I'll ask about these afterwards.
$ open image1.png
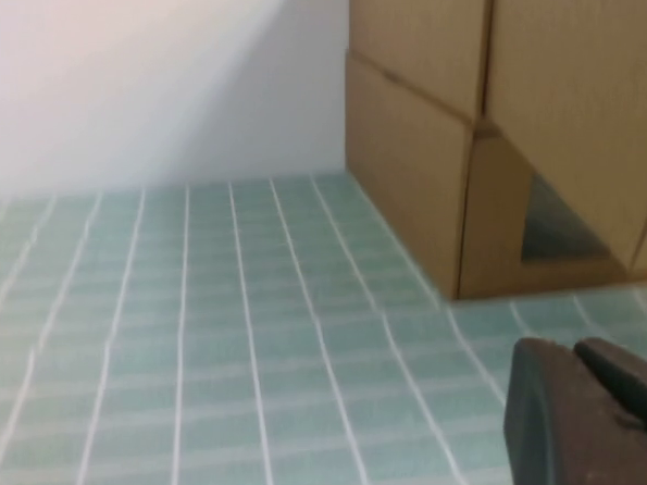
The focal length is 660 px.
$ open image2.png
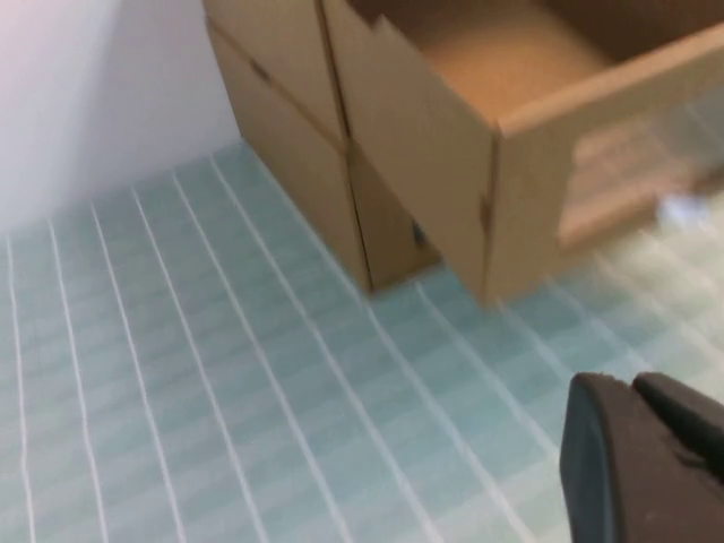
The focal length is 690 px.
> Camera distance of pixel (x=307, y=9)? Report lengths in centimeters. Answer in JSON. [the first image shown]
{"estimate_cm": 66.9}
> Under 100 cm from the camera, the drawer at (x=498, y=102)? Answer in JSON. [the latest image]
{"estimate": true}
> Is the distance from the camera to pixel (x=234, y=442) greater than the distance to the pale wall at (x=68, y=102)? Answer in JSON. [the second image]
{"estimate": false}
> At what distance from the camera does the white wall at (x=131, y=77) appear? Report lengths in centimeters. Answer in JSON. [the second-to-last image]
{"estimate_cm": 66.9}
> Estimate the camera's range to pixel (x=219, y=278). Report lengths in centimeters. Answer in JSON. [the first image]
{"estimate_cm": 52.5}
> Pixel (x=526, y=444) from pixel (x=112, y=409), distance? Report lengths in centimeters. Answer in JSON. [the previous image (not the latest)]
{"estimate_cm": 32.5}
